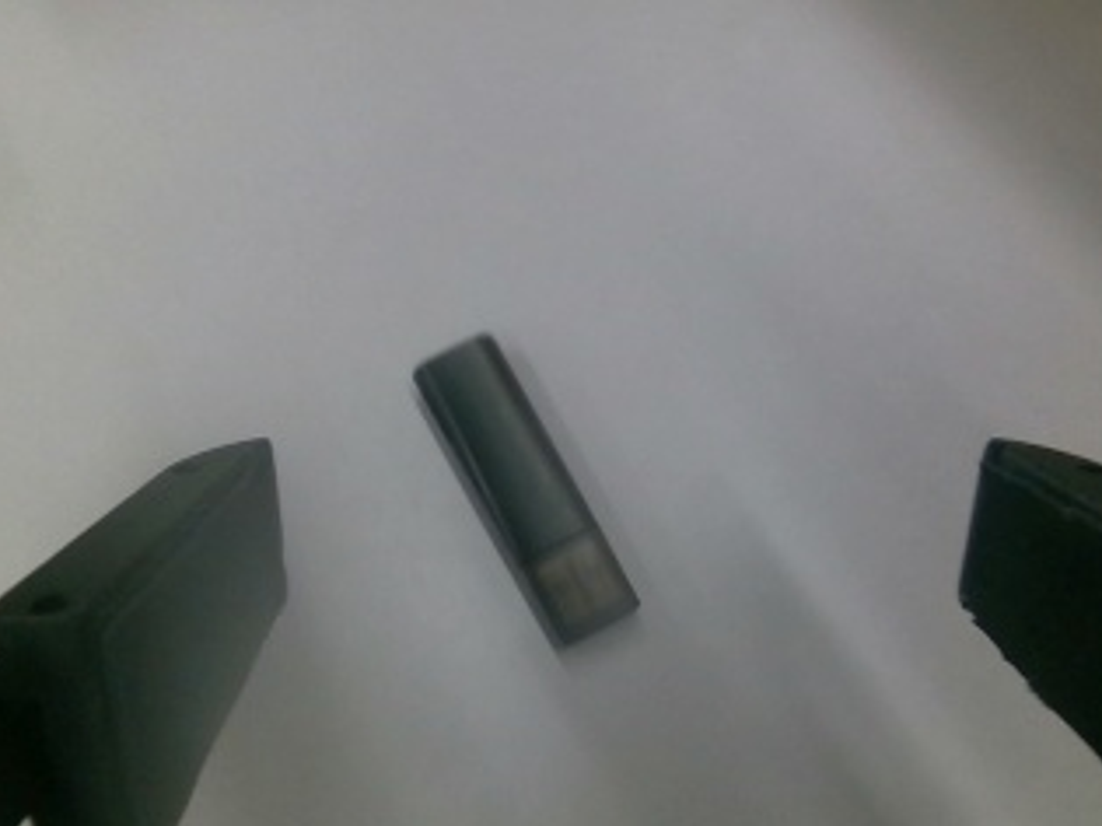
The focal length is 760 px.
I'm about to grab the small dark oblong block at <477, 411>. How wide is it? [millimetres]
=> 18 millimetres.
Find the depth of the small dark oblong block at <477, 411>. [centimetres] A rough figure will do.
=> 15 centimetres.
